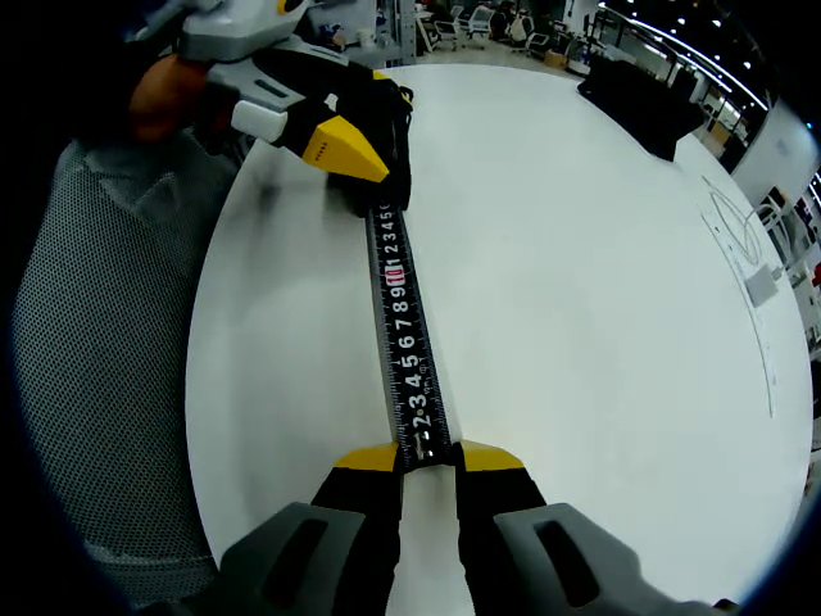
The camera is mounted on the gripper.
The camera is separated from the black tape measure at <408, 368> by 130 millimeters.
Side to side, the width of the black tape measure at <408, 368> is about 24 millimeters.
